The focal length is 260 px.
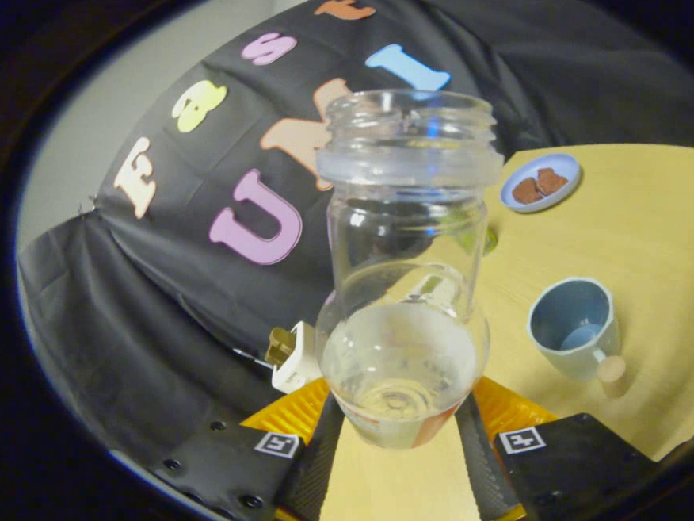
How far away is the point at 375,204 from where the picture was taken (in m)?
0.06

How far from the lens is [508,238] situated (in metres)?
0.46

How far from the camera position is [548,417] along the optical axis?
5.9 centimetres

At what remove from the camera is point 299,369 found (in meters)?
0.43

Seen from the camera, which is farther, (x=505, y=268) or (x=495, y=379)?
(x=505, y=268)

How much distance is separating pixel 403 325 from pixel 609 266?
14.44 inches

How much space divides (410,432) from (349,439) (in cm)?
41.3

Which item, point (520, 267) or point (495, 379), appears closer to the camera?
point (495, 379)

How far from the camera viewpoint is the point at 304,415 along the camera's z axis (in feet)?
0.30

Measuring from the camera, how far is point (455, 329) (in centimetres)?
7.5

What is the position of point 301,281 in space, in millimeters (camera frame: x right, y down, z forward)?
(-147, 73, 820)

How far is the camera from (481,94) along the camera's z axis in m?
0.57

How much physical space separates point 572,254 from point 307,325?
1.805 ft

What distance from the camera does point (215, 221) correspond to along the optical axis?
773 millimetres

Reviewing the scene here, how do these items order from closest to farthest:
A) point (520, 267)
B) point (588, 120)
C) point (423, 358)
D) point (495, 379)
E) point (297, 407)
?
point (423, 358) < point (297, 407) < point (495, 379) < point (520, 267) < point (588, 120)

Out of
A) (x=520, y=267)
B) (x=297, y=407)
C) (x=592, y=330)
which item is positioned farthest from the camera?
(x=520, y=267)

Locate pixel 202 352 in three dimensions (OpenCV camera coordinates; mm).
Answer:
(-514, 339, 733)

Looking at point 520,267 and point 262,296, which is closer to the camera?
point 520,267

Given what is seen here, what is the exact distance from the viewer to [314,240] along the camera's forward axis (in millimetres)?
784

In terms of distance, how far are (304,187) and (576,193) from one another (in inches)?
27.59

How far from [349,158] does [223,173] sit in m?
0.84

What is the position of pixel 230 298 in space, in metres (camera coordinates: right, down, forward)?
(-0.411, 0.143, 0.835)

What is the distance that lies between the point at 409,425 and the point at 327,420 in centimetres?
3.4
